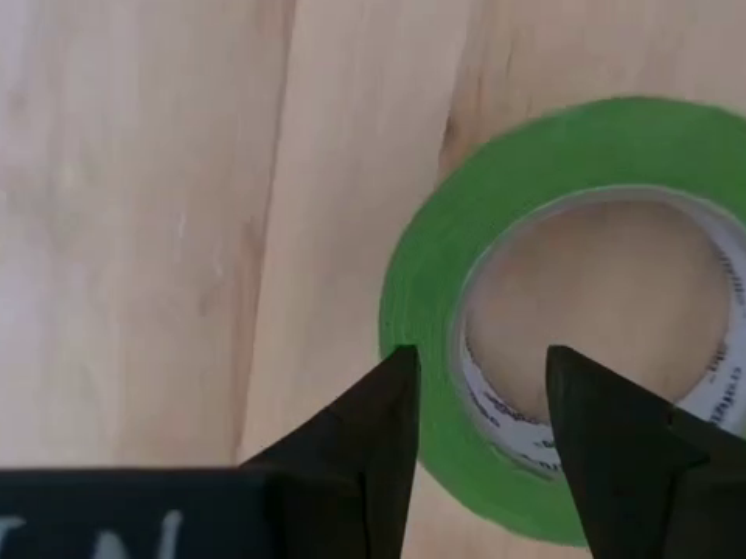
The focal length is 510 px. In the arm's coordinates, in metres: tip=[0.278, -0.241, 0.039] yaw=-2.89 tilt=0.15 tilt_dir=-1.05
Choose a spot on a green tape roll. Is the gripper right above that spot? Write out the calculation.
Green tape roll: at (623, 142)
Where the gripper would land: (480, 314)
Offset right in the picture ≈ 0.031 m
Offset up in the picture ≈ 0.050 m
Picture right, in the arm's axes = (cos(yaw), sin(yaw)) = (cos(-2.89), sin(-2.89)) = (-0.969, -0.249)
Picture up, in the arm's axes = (-sin(yaw), cos(yaw)) = (0.249, -0.969)
Move = offset right * picture right + offset up * picture up = 0.031 * (-0.969, -0.249) + 0.050 * (0.249, -0.969) = (-0.018, -0.056) m
Goal = tip + move = (0.278, -0.241) + (-0.018, -0.056) = (0.260, -0.297) m
Distance to move = sqrt((-0.018)^2 + (-0.056)^2) = 0.059 m
Lined up (within 0.02 m)? 0.059 >= 0.02, so no
